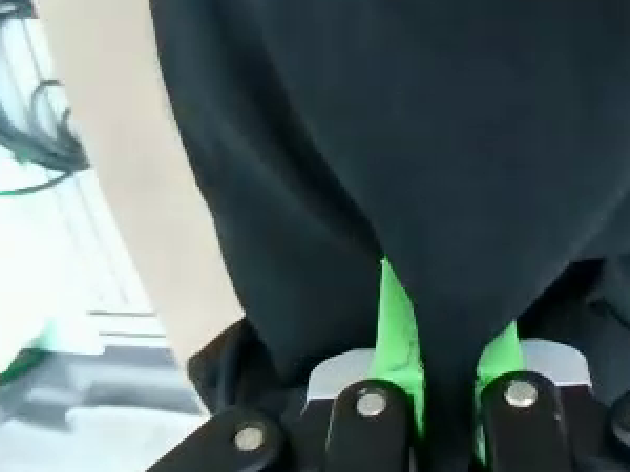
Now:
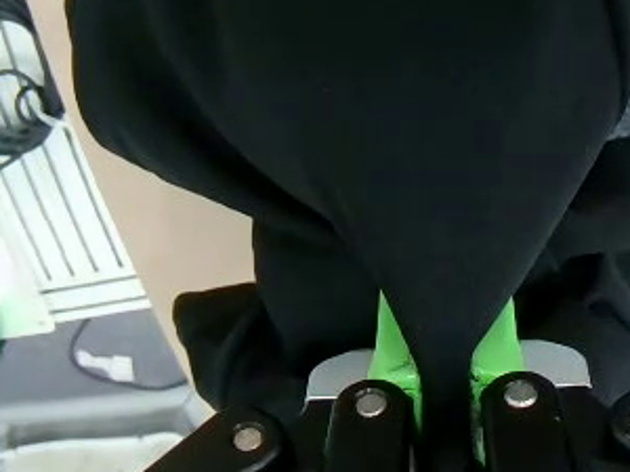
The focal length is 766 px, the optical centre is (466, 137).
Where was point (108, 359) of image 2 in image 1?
hidden
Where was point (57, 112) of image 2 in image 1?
hidden
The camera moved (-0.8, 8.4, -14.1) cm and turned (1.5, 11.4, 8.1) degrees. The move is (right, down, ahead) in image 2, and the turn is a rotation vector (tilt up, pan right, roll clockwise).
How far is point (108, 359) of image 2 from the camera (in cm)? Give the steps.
Same point in image 1: hidden, so can't triangulate
Estimated depth: about 176.2 cm
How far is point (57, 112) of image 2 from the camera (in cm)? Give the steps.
Same point in image 1: hidden, so can't triangulate
Estimated depth: about 64.2 cm
